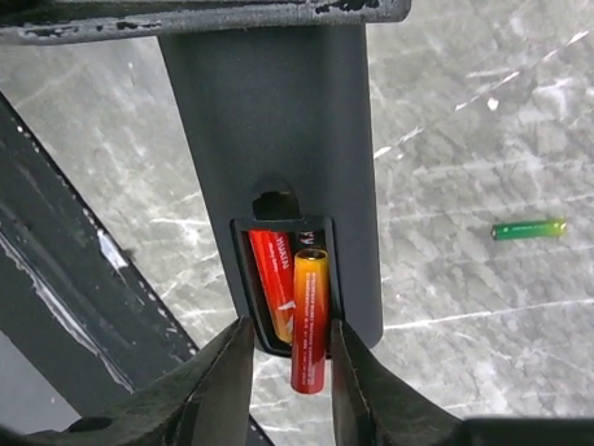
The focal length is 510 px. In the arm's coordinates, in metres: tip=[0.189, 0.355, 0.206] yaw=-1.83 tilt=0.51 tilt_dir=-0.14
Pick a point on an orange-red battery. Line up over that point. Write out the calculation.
Orange-red battery: pixel (311, 288)
Where the gripper would land: (289, 328)
Offset right in the picture ≈ 0.006 m
Offset up in the picture ≈ 0.015 m
Picture right, in the arm's axes = (cos(yaw), sin(yaw)) = (cos(-1.83), sin(-1.83)) = (-0.256, -0.967)
Picture up, in the arm's axes = (-sin(yaw), cos(yaw)) = (0.967, -0.256)
Move = offset right × picture right + offset up × picture up = 0.006 × (-0.256, -0.967) + 0.015 × (0.967, -0.256) = (0.013, -0.010) m
New position = tip + move = (0.189, 0.355) + (0.013, -0.010) = (0.202, 0.345) m
Distance to move = √(0.013² + (-0.010)²) = 0.016 m
Lined up before the move (within 0.02 m)? 0.016 < 0.02, so yes
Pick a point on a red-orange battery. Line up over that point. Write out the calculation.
Red-orange battery: pixel (270, 245)
Where the gripper would land: (289, 328)
Offset right in the picture ≈ -0.004 m
Offset up in the picture ≈ 0.028 m
Picture right, in the arm's axes = (cos(yaw), sin(yaw)) = (cos(-1.83), sin(-1.83)) = (-0.256, -0.967)
Picture up, in the arm's axes = (-sin(yaw), cos(yaw)) = (0.967, -0.256)
Move = offset right × picture right + offset up × picture up = -0.004 × (-0.256, -0.967) + 0.028 × (0.967, -0.256) = (0.028, -0.003) m
New position = tip + move = (0.189, 0.355) + (0.028, -0.003) = (0.217, 0.352) m
Distance to move = √(0.028² + (-0.003)²) = 0.028 m
Lined up before the move (within 0.02 m)? 0.028 ≥ 0.02, so no
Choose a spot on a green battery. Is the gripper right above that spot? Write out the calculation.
Green battery: pixel (550, 228)
Where the gripper would land: (289, 328)
Offset right in the picture ≈ 0.144 m
Offset up in the picture ≈ -0.023 m (measured parallel to the ground, though from here the point appears above the landing spot)
Picture right, in the arm's axes = (cos(yaw), sin(yaw)) = (cos(-1.83), sin(-1.83)) = (-0.256, -0.967)
Picture up, in the arm's axes = (-sin(yaw), cos(yaw)) = (0.967, -0.256)
Move = offset right × picture right + offset up × picture up = 0.144 × (-0.256, -0.967) + (-0.023) × (0.967, -0.256) = (-0.059, -0.133) m
New position = tip + move = (0.189, 0.355) + (-0.059, -0.133) = (0.130, 0.222) m
Distance to move = √((-0.059)² + (-0.133)²) = 0.145 m
Lined up (within 0.02 m)? 0.145 ≥ 0.02, so no
